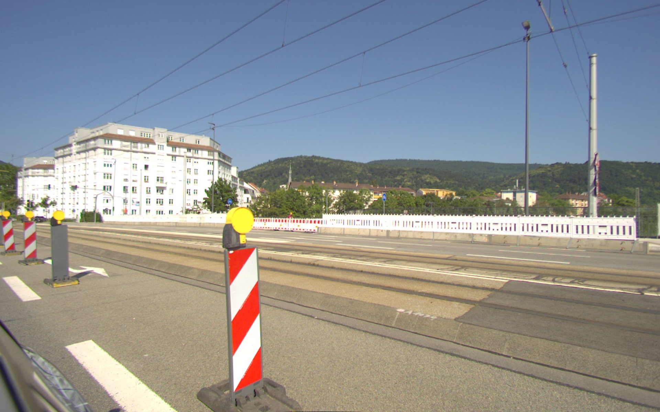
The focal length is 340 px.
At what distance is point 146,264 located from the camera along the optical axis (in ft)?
29.3

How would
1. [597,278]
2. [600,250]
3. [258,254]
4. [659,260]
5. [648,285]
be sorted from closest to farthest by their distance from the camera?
[648,285] < [597,278] < [258,254] < [659,260] < [600,250]

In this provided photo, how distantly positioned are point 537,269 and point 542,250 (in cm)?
830

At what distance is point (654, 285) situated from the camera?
19.3ft

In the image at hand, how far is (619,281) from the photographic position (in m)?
6.32

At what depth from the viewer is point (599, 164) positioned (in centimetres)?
1783

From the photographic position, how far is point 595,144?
58.7 ft

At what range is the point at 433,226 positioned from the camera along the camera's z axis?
19.8 m

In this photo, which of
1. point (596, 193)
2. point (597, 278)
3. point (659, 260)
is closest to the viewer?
point (597, 278)

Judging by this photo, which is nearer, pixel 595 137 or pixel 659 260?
pixel 659 260

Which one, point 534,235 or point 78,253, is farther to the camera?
point 534,235

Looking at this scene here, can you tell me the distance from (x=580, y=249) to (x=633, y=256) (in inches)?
103

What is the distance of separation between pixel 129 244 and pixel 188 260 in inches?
245

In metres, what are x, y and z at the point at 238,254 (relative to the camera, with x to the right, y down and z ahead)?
(-2.60, 1.46, 10.37)

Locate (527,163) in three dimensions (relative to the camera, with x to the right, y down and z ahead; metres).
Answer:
(11.78, -2.32, 19.96)

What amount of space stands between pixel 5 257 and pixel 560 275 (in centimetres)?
1613

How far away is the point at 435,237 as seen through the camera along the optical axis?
19543 millimetres

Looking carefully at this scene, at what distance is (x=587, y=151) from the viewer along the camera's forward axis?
58.9 ft

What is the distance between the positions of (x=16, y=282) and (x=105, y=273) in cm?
160

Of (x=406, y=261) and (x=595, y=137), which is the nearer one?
(x=406, y=261)

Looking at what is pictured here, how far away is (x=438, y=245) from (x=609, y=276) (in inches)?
375

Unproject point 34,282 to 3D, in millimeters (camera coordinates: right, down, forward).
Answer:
(-6086, 1586, 7179)

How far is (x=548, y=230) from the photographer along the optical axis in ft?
52.6
